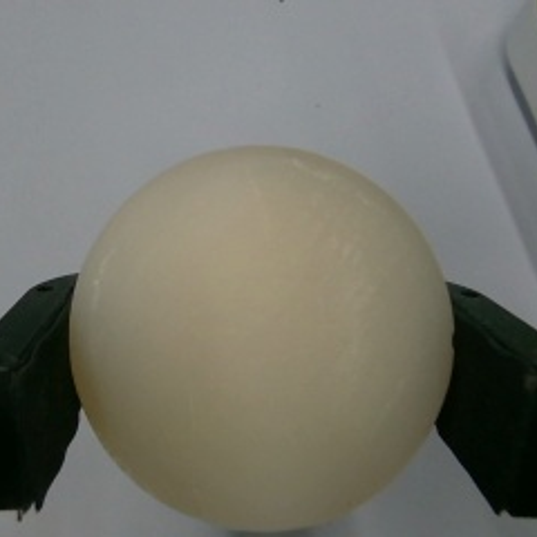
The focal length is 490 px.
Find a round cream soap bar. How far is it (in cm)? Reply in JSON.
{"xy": [262, 318], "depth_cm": 6.9}
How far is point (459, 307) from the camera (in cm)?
8.3
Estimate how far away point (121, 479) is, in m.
0.14
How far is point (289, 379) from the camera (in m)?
0.07
